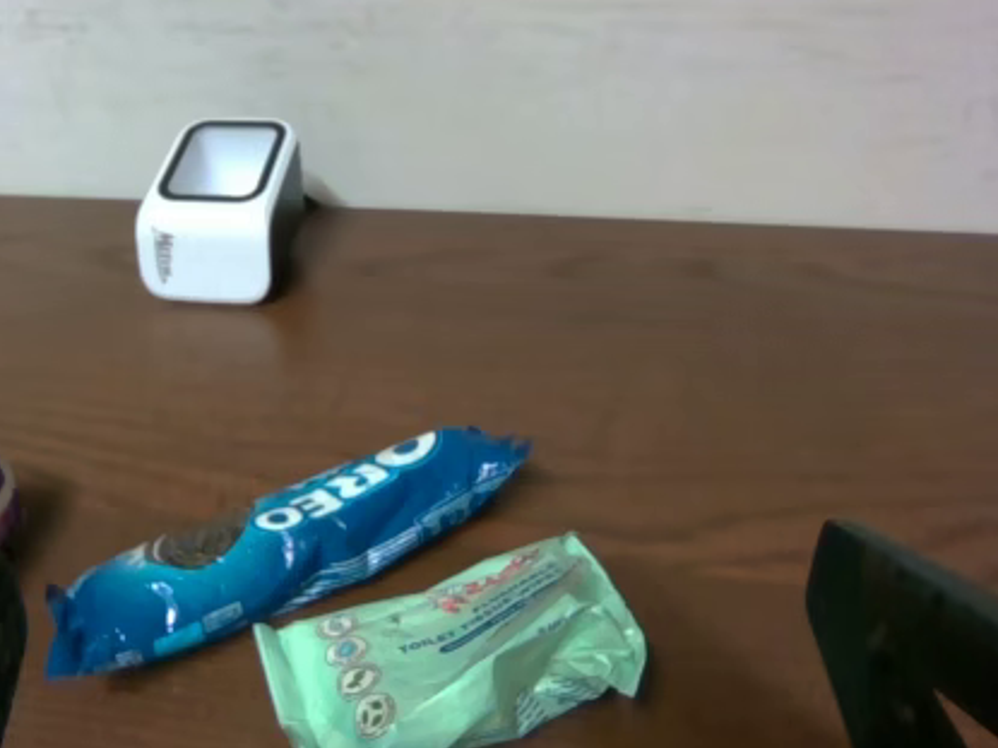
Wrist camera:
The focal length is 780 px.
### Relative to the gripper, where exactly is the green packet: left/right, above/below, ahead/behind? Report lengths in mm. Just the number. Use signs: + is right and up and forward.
17, -121, 108

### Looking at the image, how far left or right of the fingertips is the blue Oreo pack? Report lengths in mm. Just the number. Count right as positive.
-38

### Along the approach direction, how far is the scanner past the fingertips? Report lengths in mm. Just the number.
388

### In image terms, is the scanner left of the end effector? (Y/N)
Y

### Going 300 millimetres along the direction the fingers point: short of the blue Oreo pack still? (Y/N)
N

